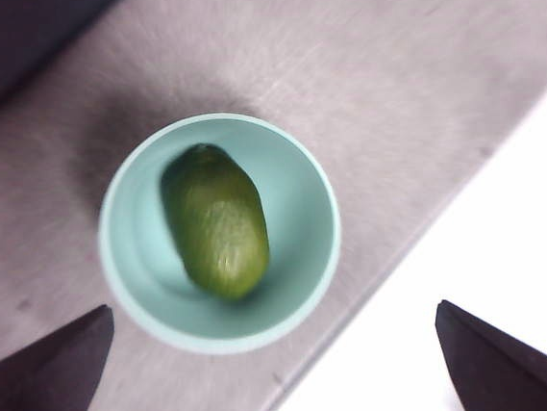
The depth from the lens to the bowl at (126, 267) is 8.8 in.
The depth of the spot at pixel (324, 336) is 11.6 in.
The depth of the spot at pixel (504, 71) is 12.8 in.
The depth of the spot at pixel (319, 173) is 9.3 in.
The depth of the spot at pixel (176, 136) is 9.0 in.
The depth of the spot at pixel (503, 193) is 12.8 in.
